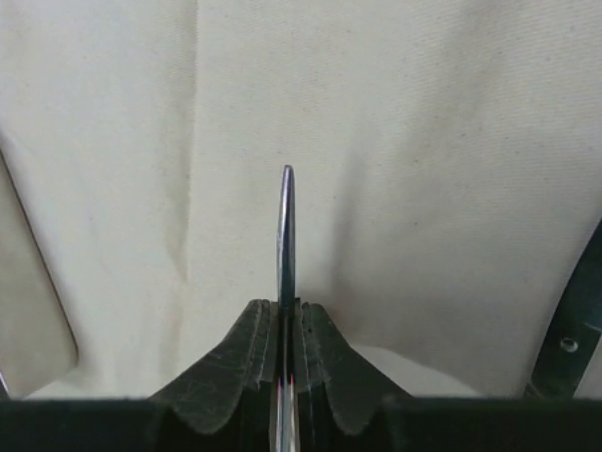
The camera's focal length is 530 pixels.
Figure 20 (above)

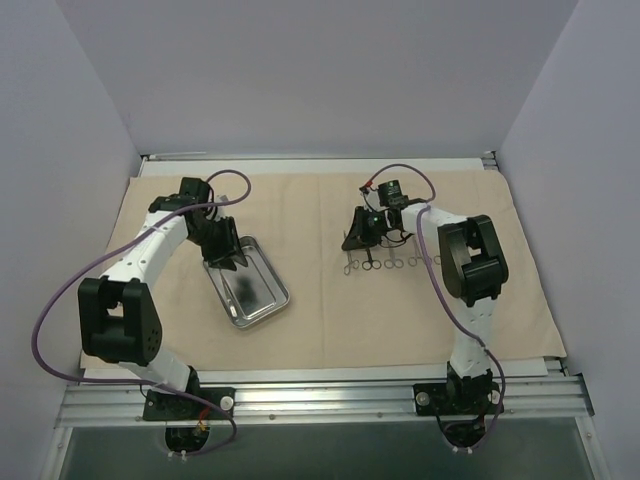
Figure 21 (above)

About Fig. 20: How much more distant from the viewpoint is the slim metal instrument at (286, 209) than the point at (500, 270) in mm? Around 31 mm.
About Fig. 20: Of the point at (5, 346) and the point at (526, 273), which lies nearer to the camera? The point at (526, 273).
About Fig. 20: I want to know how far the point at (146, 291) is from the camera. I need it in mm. Around 224 mm.
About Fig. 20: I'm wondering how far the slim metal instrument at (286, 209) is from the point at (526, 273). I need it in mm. Around 66 mm.
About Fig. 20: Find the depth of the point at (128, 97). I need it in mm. Around 184 mm.
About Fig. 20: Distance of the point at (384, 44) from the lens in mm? Around 117 mm.
